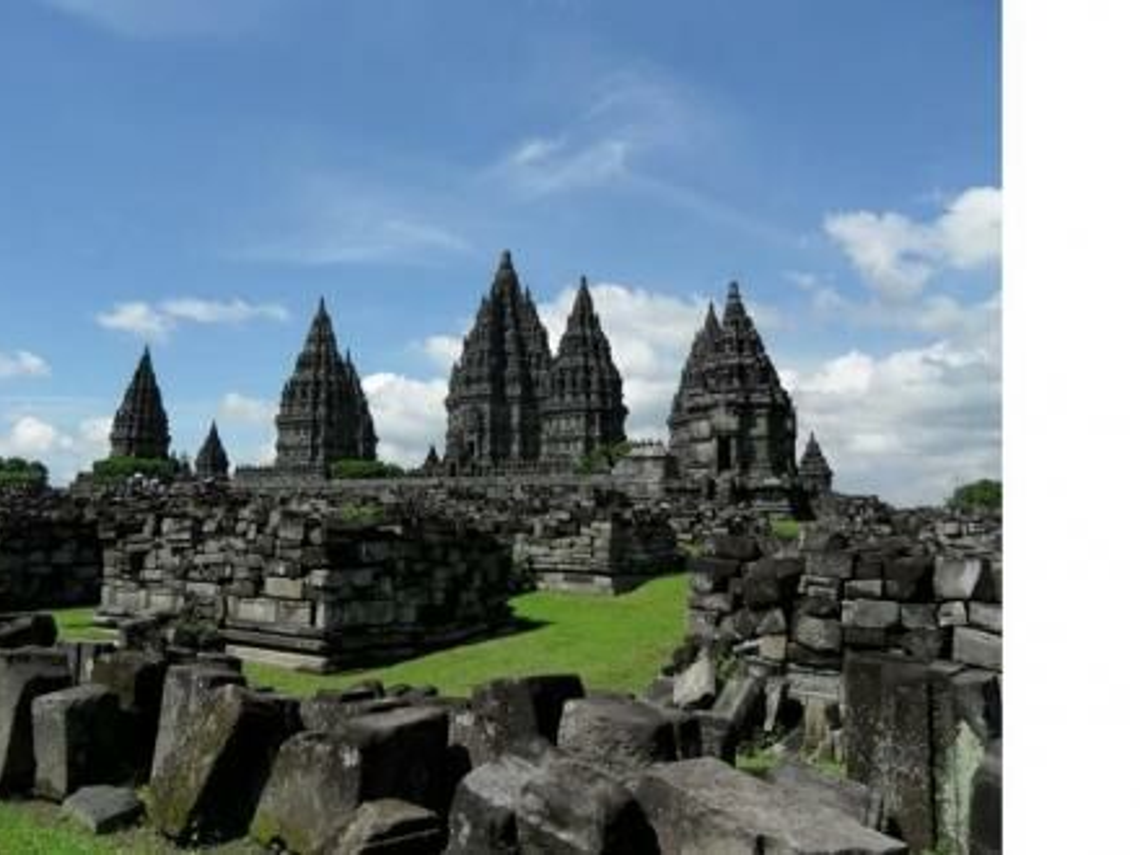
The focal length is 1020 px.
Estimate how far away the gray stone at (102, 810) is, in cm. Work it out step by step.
Edge pixels: (60, 808), (144, 808)
Physical span ≈ 34.0 cm
Span in the image = 144 - 60 = 84 px
Depth = focal length * physical span / span in the image = 1020 * 34.0 / 84 = 412.9 cm
